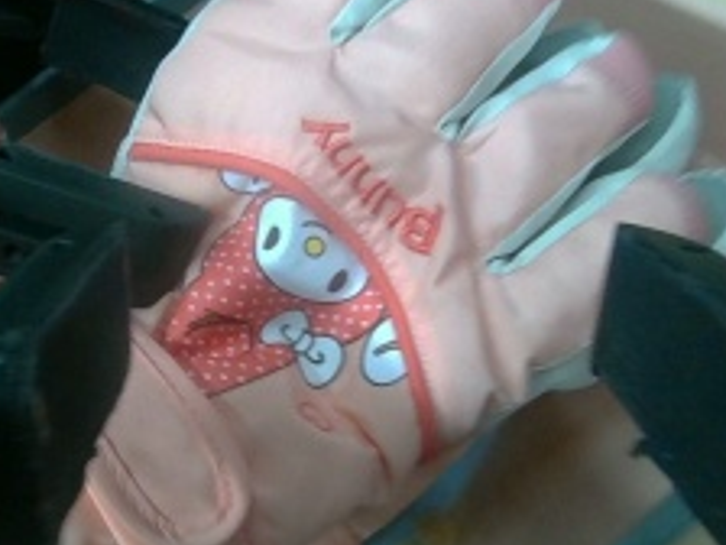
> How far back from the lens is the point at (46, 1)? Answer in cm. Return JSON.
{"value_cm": 16.6}
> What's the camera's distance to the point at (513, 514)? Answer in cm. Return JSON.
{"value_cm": 19.7}
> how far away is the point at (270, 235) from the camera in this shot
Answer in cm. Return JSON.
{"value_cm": 13.9}
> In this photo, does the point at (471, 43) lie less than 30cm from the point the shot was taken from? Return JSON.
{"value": true}
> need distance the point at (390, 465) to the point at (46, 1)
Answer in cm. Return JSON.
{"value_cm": 13.7}
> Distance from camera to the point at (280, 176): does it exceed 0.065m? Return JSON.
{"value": true}
